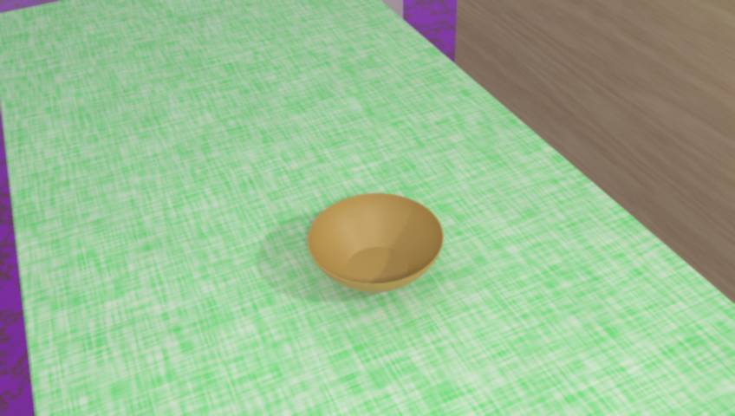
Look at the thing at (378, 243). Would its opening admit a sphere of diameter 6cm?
yes

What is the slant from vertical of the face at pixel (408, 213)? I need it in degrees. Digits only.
32

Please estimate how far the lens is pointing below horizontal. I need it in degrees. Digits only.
40

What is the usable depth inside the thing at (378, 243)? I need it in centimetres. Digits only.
4

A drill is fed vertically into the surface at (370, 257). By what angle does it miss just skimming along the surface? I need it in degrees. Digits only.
90

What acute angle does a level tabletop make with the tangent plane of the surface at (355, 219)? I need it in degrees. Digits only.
52

